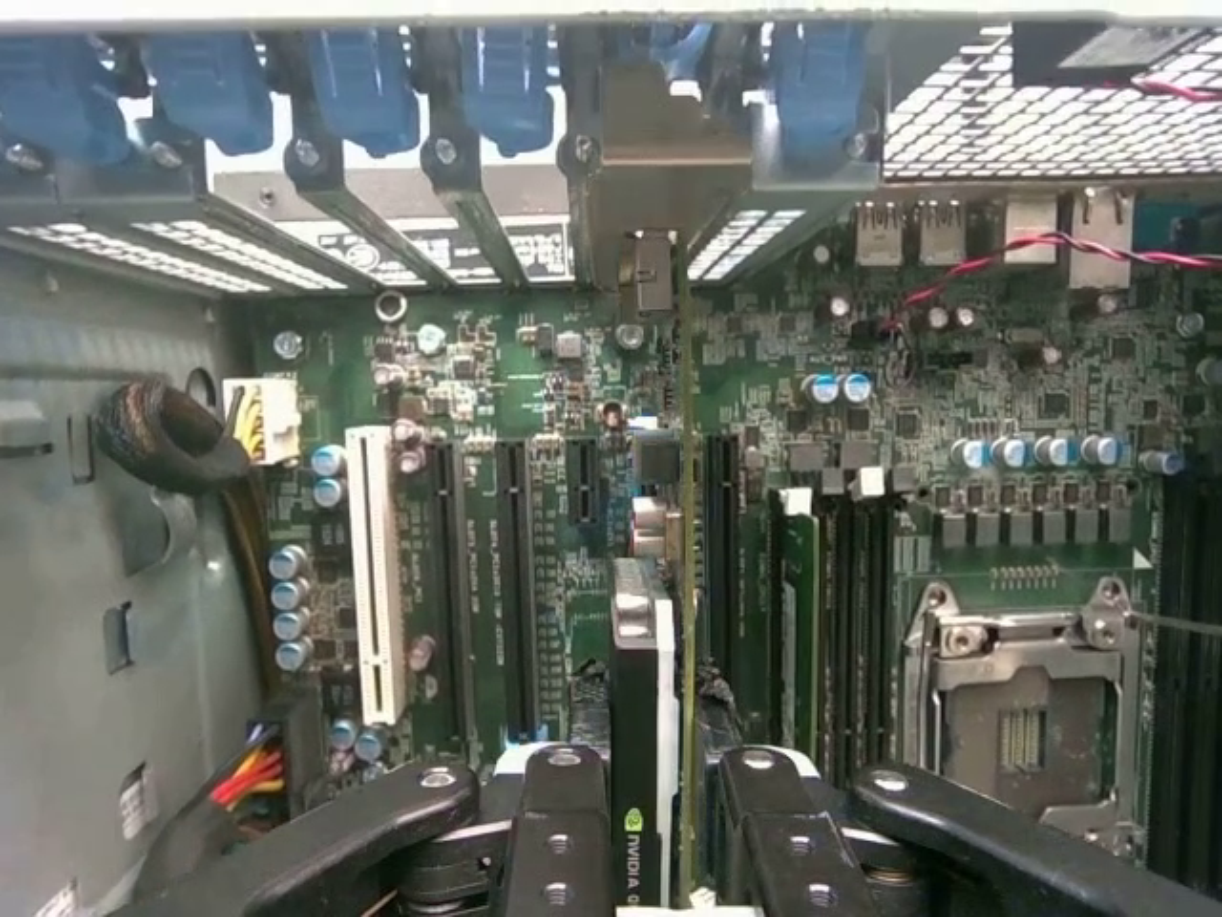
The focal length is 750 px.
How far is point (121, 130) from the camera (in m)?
0.105
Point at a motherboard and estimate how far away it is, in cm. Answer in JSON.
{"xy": [917, 383], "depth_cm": 22.5}
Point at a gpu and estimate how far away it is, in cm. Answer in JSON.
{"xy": [642, 660], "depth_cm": 12.7}
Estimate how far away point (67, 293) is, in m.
0.151
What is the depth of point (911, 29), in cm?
10.6
